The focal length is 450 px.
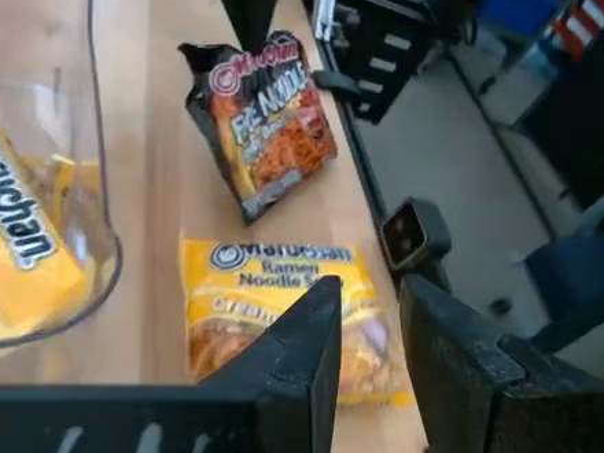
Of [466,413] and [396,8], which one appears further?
[396,8]

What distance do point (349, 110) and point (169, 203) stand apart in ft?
0.769

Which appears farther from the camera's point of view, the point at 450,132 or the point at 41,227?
the point at 450,132

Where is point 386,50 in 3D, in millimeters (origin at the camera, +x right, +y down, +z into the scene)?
(132, -275, 682)

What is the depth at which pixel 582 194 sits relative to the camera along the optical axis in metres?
2.061

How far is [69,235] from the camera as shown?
0.270m

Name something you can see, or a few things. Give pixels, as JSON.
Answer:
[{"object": "yellow packet", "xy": [282, 304]}]

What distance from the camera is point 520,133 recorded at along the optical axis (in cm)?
244.1

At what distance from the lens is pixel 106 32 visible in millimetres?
397

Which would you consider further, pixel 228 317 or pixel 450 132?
pixel 450 132

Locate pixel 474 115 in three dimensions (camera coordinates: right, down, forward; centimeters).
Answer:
(94.2, -60.4, 235.9)

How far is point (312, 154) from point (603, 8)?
307.1 centimetres

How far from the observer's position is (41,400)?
36 millimetres

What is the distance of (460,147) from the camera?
6.903 ft

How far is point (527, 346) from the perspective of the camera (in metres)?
0.067

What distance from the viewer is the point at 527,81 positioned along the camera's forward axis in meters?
2.814

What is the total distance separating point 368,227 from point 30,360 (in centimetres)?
24.8

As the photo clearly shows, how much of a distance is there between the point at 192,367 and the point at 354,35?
1.892ft
